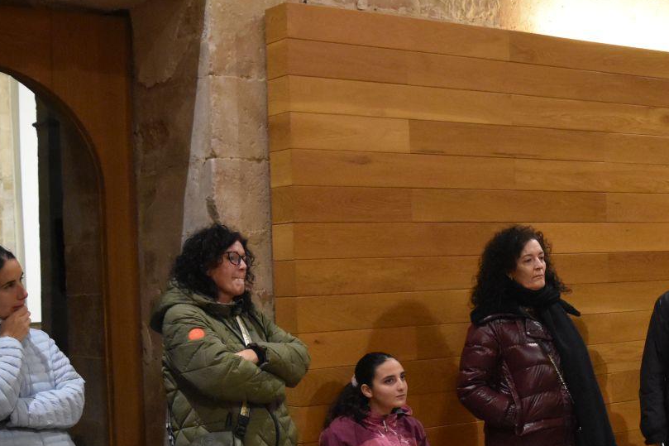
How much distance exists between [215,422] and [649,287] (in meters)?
2.45

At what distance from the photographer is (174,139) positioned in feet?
15.8

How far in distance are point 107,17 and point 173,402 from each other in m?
1.94

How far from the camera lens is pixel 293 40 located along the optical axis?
452 cm

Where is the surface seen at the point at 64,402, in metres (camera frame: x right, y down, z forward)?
(-0.76, 0.52, 3.57)

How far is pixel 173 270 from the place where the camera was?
411cm

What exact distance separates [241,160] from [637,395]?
6.93 ft

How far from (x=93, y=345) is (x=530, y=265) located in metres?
1.88

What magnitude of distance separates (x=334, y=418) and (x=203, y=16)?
5.13 feet

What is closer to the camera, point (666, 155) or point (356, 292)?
point (356, 292)

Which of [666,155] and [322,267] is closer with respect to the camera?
[322,267]

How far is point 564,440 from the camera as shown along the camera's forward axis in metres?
4.30

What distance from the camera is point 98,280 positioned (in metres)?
5.04

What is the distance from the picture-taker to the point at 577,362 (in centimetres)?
437

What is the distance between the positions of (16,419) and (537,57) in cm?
268

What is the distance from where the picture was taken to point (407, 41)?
187 inches

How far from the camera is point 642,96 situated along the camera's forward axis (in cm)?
544

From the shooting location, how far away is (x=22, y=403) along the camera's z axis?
3506mm

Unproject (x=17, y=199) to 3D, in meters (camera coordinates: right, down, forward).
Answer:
(-2.43, -0.17, 9.93)

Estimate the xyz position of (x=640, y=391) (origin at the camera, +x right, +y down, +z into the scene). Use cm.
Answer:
(121, 67, 465)
